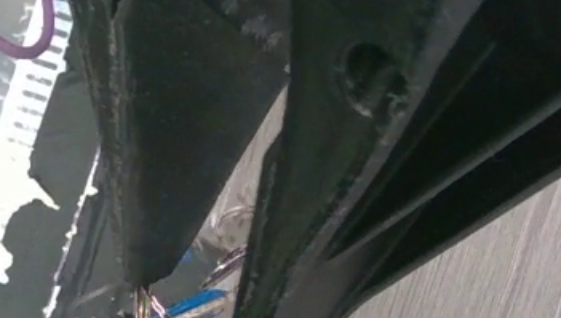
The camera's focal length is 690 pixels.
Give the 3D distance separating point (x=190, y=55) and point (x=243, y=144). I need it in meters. Approx. 0.032 meters
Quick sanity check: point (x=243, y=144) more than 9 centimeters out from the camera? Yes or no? Yes
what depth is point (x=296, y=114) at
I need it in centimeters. Approx. 9.5 centimeters
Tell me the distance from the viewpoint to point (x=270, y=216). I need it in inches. Approx. 4.2 inches
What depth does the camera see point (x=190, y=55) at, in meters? Approx. 0.128 meters
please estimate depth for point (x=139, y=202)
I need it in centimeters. Approx. 13.6 centimeters
